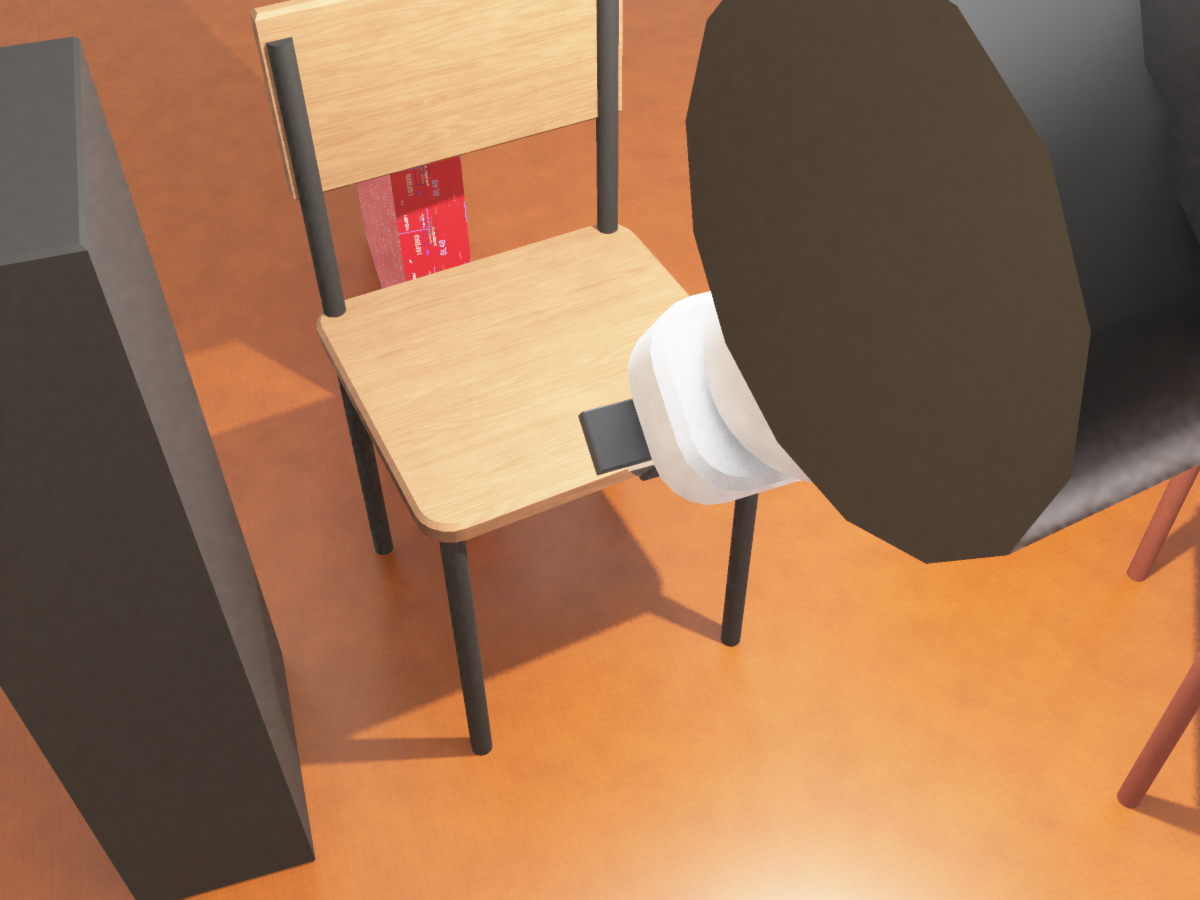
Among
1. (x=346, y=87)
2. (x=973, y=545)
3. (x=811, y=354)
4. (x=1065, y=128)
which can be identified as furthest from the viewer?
(x=346, y=87)

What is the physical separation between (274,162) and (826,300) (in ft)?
8.469

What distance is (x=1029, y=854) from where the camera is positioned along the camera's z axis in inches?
59.68

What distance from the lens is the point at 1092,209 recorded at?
0.472 feet

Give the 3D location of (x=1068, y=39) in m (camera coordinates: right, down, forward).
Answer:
(0.056, -0.049, 0.148)

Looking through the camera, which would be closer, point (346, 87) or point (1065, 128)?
point (1065, 128)

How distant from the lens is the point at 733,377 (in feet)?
0.941

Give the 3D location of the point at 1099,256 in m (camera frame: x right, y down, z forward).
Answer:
(0.058, -0.023, 0.145)

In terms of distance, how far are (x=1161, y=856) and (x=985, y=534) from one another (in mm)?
1555

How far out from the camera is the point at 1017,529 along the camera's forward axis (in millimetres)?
171

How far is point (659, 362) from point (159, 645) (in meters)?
0.976

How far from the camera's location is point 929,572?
182.4 cm

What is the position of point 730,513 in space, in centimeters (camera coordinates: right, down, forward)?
(20.1, 9.8, 190.8)

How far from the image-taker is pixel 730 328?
22.8cm

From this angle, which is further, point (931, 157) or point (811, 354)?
point (811, 354)

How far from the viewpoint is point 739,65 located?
19.4 cm

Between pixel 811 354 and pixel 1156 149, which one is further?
pixel 811 354

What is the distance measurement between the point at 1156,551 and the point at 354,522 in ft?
3.868

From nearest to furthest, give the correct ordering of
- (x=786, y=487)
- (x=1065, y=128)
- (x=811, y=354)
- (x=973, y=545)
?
(x=1065, y=128)
(x=973, y=545)
(x=811, y=354)
(x=786, y=487)

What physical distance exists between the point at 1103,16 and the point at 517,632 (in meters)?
1.643

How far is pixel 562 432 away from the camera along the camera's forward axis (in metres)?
1.382

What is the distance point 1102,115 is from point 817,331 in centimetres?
6.4

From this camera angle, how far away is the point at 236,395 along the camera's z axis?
210.2cm
